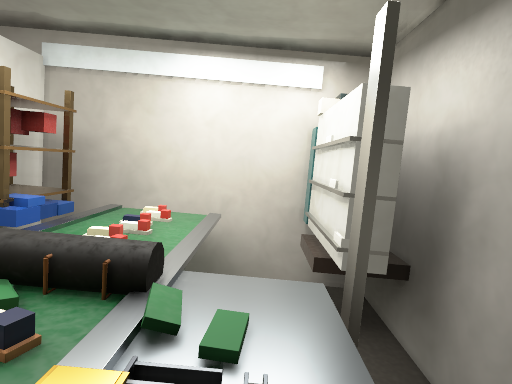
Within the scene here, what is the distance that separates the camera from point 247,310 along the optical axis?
1.375m

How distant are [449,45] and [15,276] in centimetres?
301.6

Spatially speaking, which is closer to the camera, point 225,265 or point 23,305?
point 23,305

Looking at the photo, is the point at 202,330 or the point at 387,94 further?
the point at 387,94

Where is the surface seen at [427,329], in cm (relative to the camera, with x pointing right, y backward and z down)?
(124.3, -230.0, 99.6)

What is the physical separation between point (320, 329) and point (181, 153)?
2.873 m

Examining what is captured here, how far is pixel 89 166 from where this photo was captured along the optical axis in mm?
3746

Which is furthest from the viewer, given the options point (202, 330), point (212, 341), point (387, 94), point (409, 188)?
point (409, 188)

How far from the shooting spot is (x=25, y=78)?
3.372 metres

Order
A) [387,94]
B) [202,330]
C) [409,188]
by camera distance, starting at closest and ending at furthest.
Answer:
[202,330], [387,94], [409,188]

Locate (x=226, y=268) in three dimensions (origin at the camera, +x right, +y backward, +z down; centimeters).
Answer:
(-35.6, -383.6, 92.4)

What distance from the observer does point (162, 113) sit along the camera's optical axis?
3.674 meters

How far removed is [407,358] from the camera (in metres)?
2.480

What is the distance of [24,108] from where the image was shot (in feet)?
11.141

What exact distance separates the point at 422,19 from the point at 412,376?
2889 mm

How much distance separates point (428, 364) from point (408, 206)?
47.71 inches

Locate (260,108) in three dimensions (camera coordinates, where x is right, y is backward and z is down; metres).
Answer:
(0.052, -3.651, -0.960)

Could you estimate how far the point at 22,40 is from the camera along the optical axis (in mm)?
3622

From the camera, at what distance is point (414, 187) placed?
105.48 inches

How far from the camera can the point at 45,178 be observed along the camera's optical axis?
12.364 ft

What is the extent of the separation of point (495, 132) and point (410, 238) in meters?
1.137

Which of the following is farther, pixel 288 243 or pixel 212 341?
pixel 288 243

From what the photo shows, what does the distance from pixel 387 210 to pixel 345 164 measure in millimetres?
404
